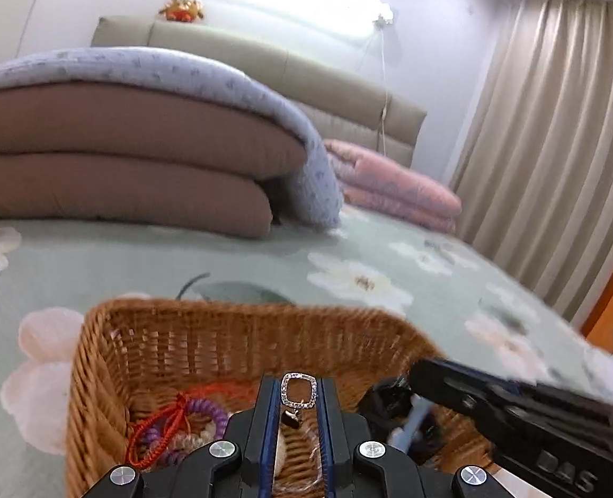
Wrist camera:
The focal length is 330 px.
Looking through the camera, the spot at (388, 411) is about 22 cm away.
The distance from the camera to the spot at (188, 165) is 50 cm.
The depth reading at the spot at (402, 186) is 128 cm.
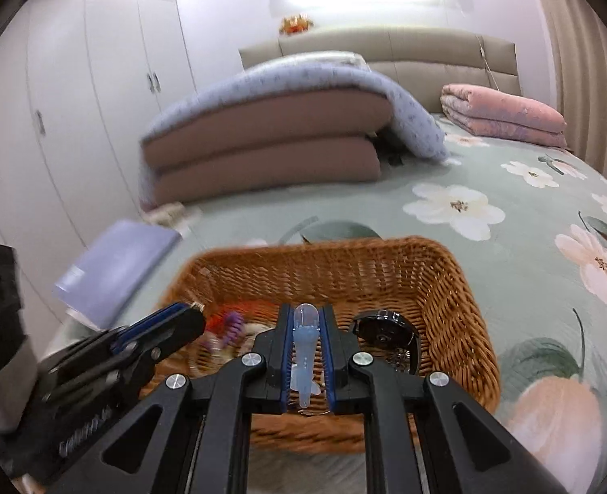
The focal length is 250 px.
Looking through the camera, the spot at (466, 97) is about 76 cm away.
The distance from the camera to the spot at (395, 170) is 56 cm.
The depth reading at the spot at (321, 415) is 16 cm.
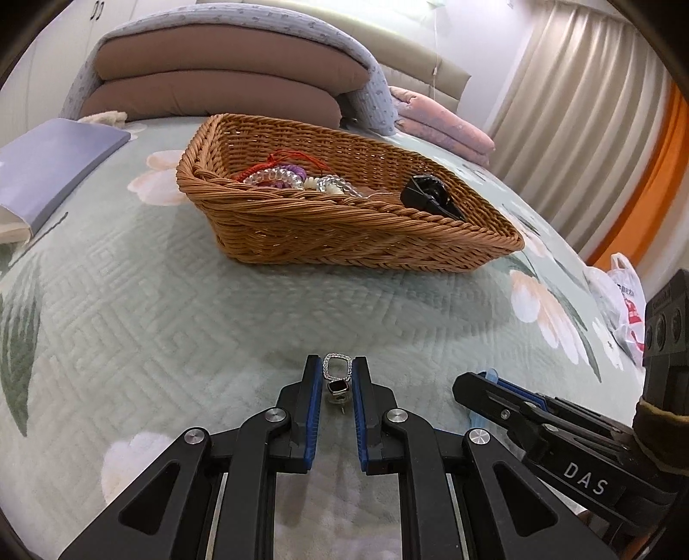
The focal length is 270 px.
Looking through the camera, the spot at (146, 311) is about 12 cm away.
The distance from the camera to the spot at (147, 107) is 33 cm.
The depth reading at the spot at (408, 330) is 17 cm.
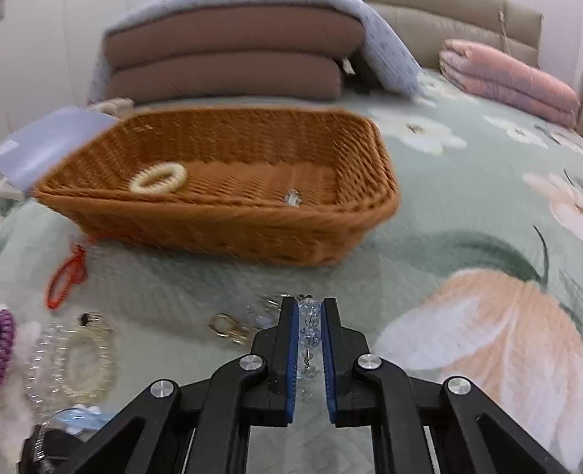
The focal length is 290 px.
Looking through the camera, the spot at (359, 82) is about 75 cm away.
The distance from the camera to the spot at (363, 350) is 9 cm.
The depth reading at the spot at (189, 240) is 19 cm.
